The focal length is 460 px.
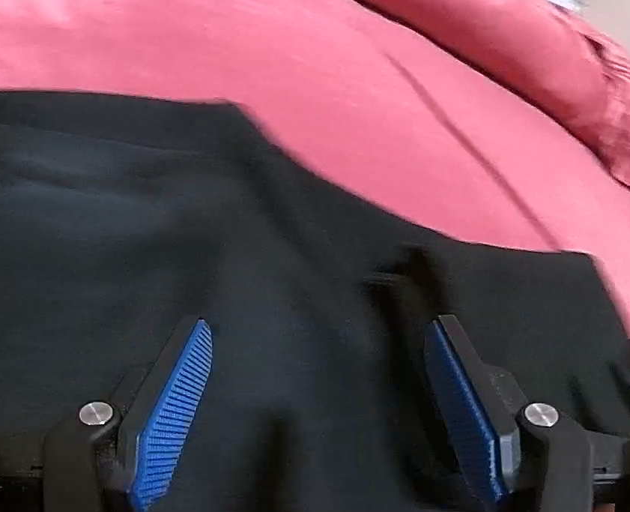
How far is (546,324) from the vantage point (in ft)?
0.889

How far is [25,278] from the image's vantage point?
156 millimetres

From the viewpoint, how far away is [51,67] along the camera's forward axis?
0.236 meters

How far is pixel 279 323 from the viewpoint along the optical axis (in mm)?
205

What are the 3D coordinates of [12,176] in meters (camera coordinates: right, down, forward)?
(-0.138, -0.032, 0.174)

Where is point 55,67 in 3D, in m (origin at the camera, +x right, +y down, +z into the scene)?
(-0.165, -0.113, 0.237)

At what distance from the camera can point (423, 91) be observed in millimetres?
502

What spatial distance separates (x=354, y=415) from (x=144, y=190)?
14.4 cm

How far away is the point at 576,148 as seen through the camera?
832mm

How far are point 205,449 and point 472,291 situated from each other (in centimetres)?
16.9

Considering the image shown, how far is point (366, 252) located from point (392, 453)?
0.368 ft

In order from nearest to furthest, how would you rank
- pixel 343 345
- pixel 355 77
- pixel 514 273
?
pixel 343 345
pixel 514 273
pixel 355 77

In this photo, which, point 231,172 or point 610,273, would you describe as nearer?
point 231,172

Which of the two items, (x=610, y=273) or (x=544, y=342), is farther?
(x=610, y=273)

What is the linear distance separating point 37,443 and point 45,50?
0.884ft

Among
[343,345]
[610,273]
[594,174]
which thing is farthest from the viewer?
[594,174]

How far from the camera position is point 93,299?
0.555ft

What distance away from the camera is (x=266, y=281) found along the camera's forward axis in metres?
0.217

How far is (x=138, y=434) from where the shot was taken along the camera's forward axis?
0.075m

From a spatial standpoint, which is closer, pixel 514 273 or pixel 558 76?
pixel 514 273

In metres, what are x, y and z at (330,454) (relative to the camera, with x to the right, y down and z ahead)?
(0.006, 0.082, 0.176)

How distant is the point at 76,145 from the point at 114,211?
0.146 ft

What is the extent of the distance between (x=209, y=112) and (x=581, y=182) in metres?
0.659
